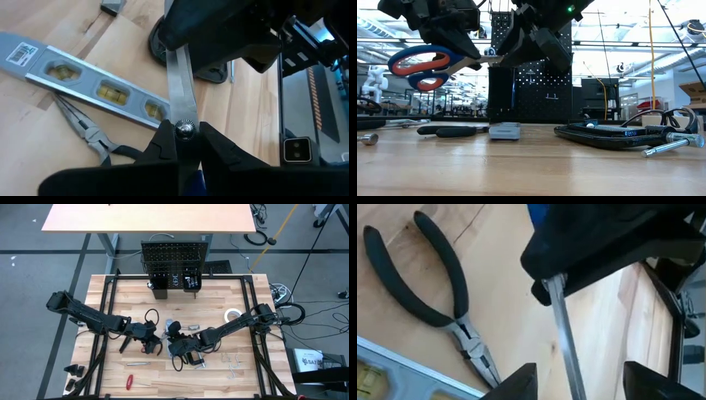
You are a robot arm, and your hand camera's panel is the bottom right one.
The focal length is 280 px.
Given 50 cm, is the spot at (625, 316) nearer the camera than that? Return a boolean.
True
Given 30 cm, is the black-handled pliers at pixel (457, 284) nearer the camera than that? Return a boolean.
True
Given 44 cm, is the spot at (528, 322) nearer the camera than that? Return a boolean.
True
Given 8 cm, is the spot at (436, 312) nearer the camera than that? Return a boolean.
False
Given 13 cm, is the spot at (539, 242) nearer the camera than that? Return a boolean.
True
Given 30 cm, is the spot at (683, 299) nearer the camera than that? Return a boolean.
False
